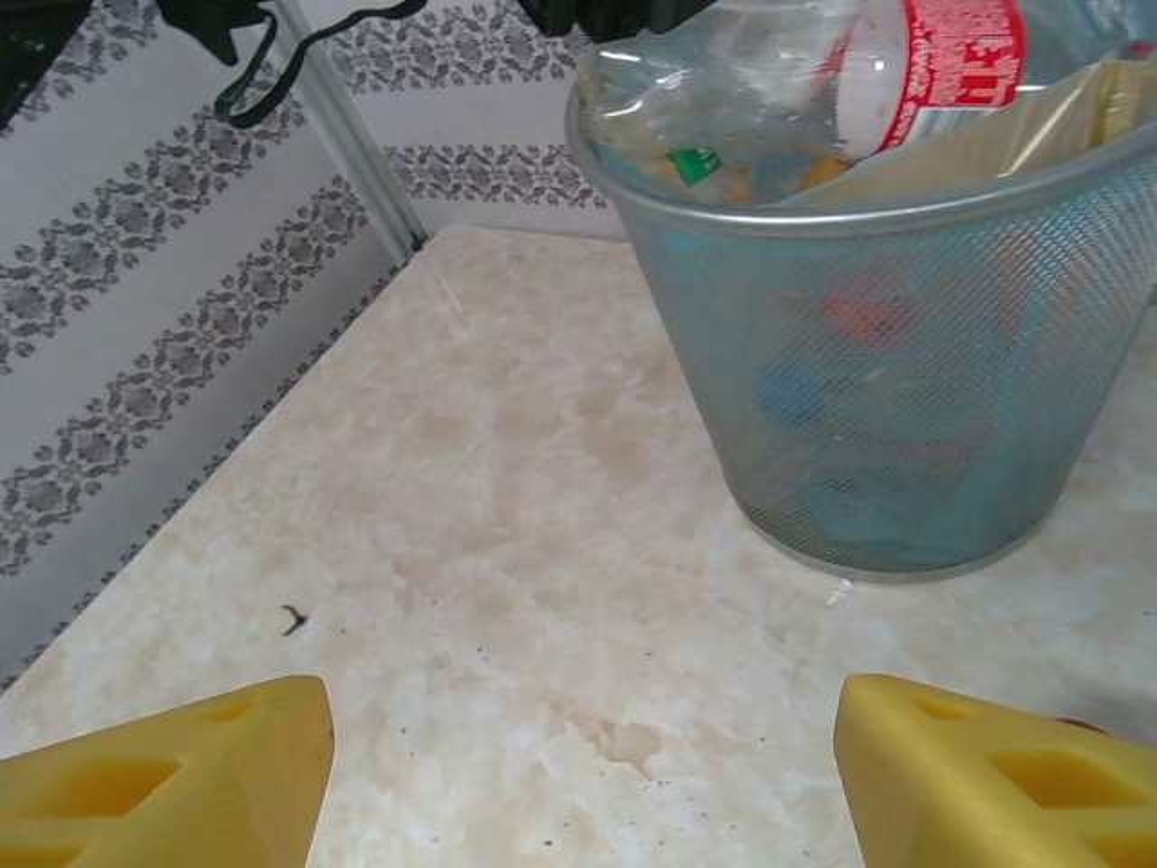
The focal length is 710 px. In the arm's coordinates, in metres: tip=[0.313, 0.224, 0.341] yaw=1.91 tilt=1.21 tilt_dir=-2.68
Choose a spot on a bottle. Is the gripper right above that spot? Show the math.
Bottle: pixel (850, 80)
Spot straight below the gripper: below the image
Error right in the image ≈ 0.097 m
Error up in the image ≈ 0.254 m
Image right, in the arm's axes = (cos(yaw), sin(yaw)) = (cos(1.91), sin(1.91)) = (-0.333, 0.943)
Image up, in the arm's axes = (-sin(yaw), cos(yaw)) = (-0.943, -0.333)
Move = error right × image right + error up × image up = 0.097 × (-0.333, 0.943) + 0.254 × (-0.943, -0.333) = (-0.272, 0.007) m
Goal = tip + move = (0.313, 0.224) + (-0.272, 0.007) = (0.041, 0.231) m
Length of the move = √((-0.272)² + 0.007²) = 0.272 m
Lined up (within 0.02 m)? 0.272 ≥ 0.02, so no
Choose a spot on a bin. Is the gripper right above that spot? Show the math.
Bin: pixel (901, 366)
Spot straight below the gripper: below the image
Error right in the image ≈ 0.090 m
Error up in the image ≈ 0.168 m
Image right, in the arm's axes = (cos(yaw), sin(yaw)) = (cos(1.91), sin(1.91)) = (-0.333, 0.943)
Image up, in the arm's axes = (-sin(yaw), cos(yaw)) = (-0.943, -0.333)
Move = error right × image right + error up × image up = 0.090 × (-0.333, 0.943) + 0.168 × (-0.943, -0.333) = (-0.188, 0.029) m
Goal = tip + move = (0.313, 0.224) + (-0.188, 0.029) = (0.125, 0.253) m
Length of the move = √((-0.188)² + 0.029²) = 0.190 m
Lined up (within 0.02 m)? 0.190 ≥ 0.02, so no
